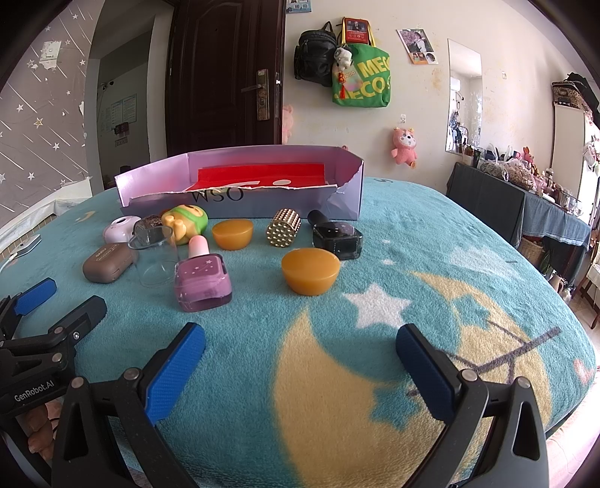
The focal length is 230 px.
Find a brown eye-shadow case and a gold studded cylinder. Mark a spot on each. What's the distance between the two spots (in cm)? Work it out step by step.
Brown eye-shadow case: pixel (109, 263), depth ≈ 13.6 cm
Gold studded cylinder: pixel (284, 227), depth ≈ 18.3 cm
Offset across the image ≈ 14.3 cm
Depth offset = 18.3 − 13.6 = 4.7 cm
Straight-line distance = √(offset across the image² + depth offset²) = √(14.3² + 4.7²) = 15.1 cm
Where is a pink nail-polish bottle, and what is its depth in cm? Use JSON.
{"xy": [203, 280], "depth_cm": 12.1}
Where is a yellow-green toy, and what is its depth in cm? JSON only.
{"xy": [186, 222], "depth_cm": 18.0}
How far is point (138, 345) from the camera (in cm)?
9.6
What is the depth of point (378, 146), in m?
1.18
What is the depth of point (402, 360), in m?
0.09
